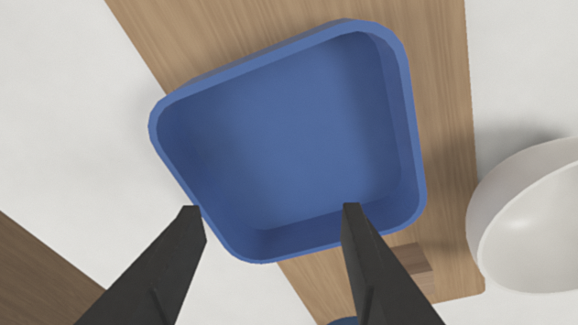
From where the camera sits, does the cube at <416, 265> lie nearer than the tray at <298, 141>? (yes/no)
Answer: no
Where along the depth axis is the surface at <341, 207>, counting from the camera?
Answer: about 9.3 inches
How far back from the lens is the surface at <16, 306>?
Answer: about 71.5 inches
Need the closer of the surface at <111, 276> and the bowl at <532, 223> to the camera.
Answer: the bowl at <532, 223>
